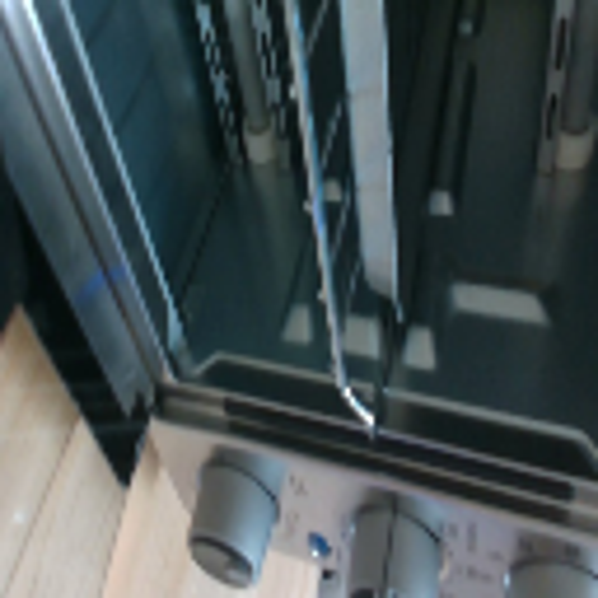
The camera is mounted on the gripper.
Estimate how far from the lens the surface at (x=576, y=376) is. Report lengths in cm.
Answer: About 18.8 centimeters from the camera.
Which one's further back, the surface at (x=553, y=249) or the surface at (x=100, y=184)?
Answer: The more distant is the surface at (x=553, y=249).
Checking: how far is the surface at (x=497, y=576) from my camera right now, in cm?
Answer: Roughly 20.7 centimeters.
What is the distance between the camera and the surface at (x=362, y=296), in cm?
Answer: Roughly 21.4 centimeters.
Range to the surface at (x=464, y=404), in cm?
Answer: Close to 19.0 centimeters.
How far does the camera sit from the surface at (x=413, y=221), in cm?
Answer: It's 21.8 centimeters away.
